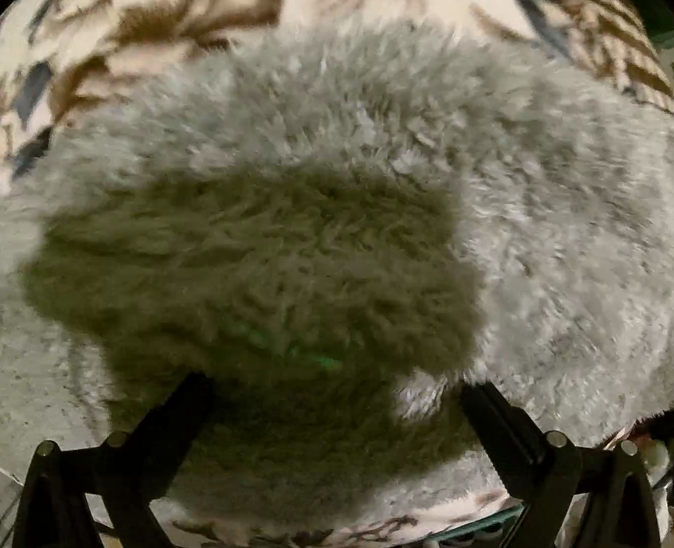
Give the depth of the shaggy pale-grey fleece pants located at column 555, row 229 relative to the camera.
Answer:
Maybe 8.8 cm.
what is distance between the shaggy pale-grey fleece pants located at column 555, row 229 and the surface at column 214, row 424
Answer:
About 14.4 cm.
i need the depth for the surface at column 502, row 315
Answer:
Around 9.2 cm.
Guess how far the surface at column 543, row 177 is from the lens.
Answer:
Close to 8.4 cm.
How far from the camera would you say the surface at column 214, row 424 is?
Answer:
Looks like 9.3 cm.
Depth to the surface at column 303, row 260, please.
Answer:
It's about 8.6 cm away.
